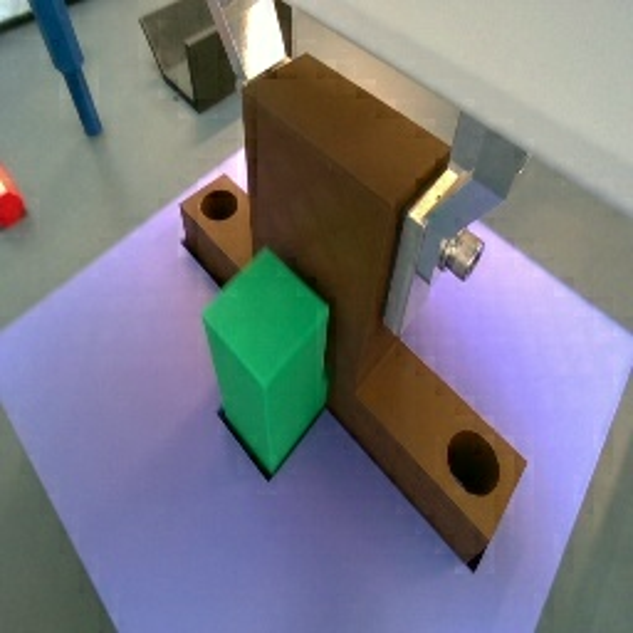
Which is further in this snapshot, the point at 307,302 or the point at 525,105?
the point at 307,302

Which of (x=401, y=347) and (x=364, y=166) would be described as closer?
(x=364, y=166)

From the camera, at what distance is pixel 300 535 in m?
0.148

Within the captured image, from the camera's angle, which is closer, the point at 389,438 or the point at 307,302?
the point at 307,302

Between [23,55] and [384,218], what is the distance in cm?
46.2

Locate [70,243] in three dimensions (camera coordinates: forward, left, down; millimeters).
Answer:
(282, 175, -42)

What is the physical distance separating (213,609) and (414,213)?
0.397 feet

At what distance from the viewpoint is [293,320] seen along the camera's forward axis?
4.95 inches

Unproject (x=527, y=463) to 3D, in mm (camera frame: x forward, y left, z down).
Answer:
(165, -94, 46)

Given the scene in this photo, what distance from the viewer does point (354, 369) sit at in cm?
15.2

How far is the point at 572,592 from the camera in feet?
0.626

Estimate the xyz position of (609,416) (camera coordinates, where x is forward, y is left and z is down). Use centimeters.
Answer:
(17.6, -13.8, 3.4)

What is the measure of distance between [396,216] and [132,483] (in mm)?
127

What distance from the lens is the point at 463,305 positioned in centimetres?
20.1

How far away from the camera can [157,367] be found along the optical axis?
0.178 metres

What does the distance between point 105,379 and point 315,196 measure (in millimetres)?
117

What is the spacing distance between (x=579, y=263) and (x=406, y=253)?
247 millimetres

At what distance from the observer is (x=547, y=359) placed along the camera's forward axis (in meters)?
0.188

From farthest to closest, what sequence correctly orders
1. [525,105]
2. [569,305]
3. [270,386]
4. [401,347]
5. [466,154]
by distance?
[569,305], [401,347], [270,386], [466,154], [525,105]

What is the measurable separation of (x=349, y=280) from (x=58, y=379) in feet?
0.449

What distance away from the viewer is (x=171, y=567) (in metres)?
0.141

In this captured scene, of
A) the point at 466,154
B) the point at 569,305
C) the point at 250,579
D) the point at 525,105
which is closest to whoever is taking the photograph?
the point at 525,105

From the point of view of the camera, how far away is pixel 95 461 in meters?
0.157
